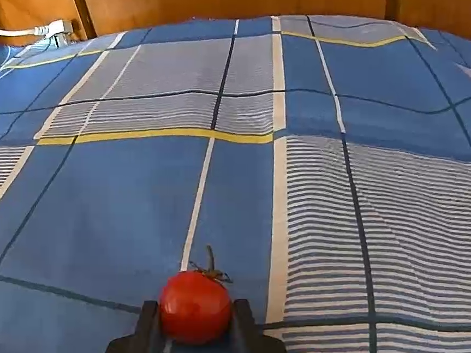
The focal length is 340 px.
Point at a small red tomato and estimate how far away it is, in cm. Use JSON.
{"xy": [194, 299], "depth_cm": 11.1}
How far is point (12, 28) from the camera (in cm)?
38.1
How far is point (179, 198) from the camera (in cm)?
16.5
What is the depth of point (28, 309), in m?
0.137
